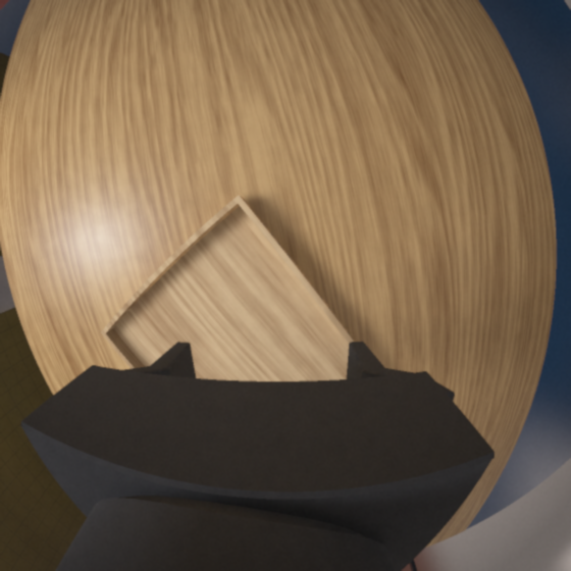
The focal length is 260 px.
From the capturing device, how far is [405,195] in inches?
6.41

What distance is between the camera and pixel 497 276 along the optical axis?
0.575 ft

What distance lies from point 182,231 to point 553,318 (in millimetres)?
2279

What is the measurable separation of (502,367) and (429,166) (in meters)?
0.216

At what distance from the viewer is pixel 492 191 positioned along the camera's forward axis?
159mm

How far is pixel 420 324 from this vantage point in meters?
0.185

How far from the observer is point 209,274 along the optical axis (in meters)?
0.174

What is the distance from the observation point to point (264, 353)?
0.614 feet

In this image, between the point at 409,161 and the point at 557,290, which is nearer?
the point at 409,161

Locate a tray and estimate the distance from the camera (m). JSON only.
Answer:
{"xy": [234, 309], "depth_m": 0.179}

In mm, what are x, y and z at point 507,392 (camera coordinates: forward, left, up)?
(206, -257, -123)

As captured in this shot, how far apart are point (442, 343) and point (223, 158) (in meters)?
0.222

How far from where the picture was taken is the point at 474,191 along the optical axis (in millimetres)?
160

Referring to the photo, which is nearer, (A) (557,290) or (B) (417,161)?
(B) (417,161)

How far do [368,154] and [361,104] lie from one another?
3.9 cm

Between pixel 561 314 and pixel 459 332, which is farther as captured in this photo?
pixel 561 314

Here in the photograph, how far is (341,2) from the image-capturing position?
122mm

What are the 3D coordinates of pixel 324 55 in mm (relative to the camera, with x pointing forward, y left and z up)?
(138, -29, 170)
